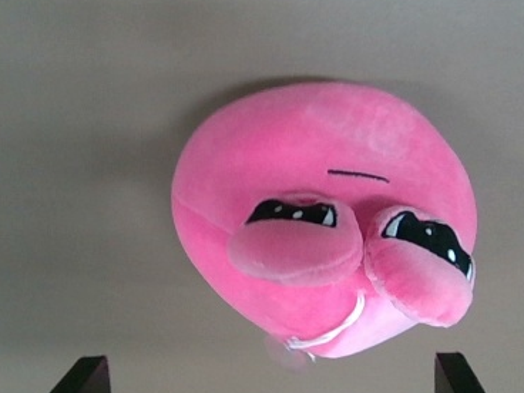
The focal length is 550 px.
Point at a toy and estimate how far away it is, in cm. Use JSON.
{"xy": [319, 218], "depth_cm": 24.0}
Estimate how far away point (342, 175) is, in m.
0.28
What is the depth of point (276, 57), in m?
0.37
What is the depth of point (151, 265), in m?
0.41
